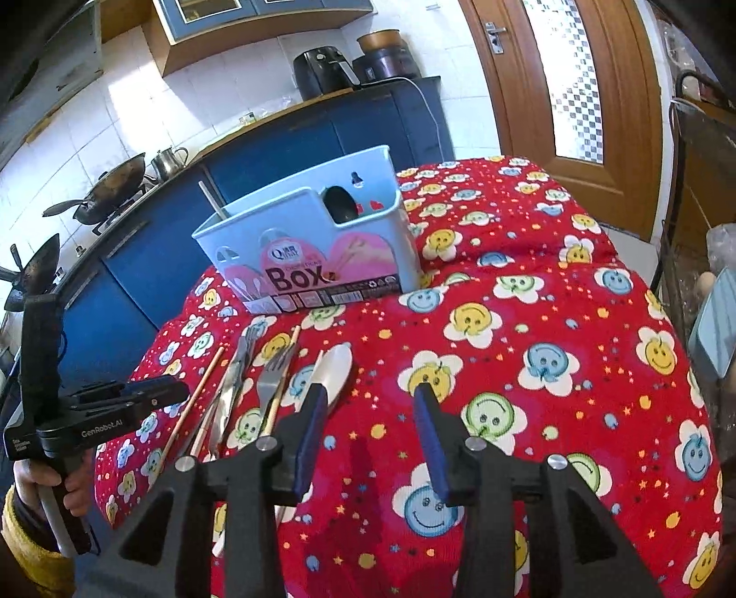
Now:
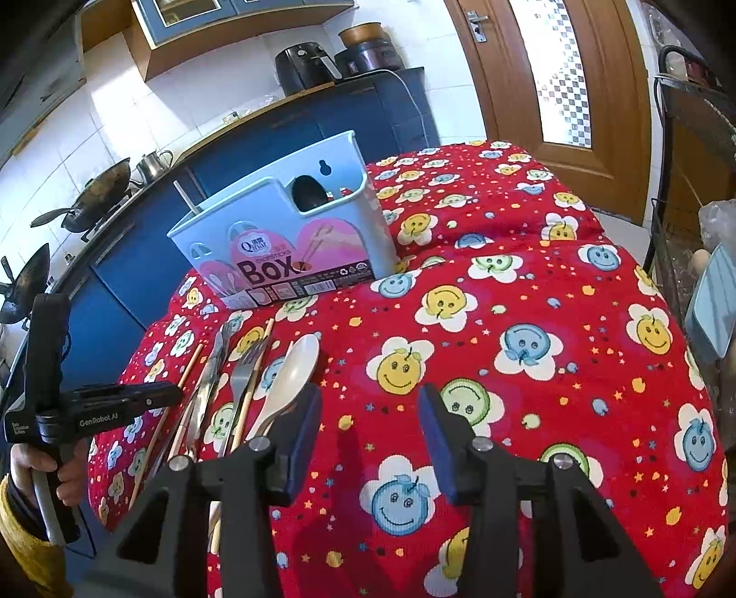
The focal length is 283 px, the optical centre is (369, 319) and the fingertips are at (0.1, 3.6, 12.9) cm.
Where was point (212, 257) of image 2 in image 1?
[239, 262]
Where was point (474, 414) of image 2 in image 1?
[500, 426]
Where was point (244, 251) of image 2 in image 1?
[273, 258]
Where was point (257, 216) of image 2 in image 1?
[290, 225]
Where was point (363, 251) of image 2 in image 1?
[394, 265]
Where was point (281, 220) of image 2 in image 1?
[315, 230]
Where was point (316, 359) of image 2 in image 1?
[349, 369]
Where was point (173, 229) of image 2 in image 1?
[198, 231]
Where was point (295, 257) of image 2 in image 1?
[326, 267]
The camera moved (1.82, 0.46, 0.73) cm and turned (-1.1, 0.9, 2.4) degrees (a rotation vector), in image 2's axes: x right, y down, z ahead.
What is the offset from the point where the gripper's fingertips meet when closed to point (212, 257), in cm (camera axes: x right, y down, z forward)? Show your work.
Same point in image 1: (239, 262)
Lens distortion: too large to triangulate
Depth: about 22.1 cm
Right of the camera: about -14.0 cm
Down from the camera: about -5.5 cm
From the fingertips = (right, down, depth) - fingertips = (-14.0, -5.5, 22.1) - (0.1, 3.6, 12.9) = (-14.1, -9.1, 9.2) cm
Would closing now pinch that exact spot? no
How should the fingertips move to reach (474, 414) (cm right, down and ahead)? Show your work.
Same point in image 1: (500, 426)
Lens distortion: too large to triangulate
Depth: about 12.3 cm
Right of the camera: about 5.0 cm
Down from the camera: about 4.5 cm
From the fingertips = (right, down, depth) - fingertips = (5.0, 4.5, 12.3) - (0.1, 3.6, 12.9) = (4.9, 0.9, -0.6) cm
Would closing now pinch that exact spot? maybe
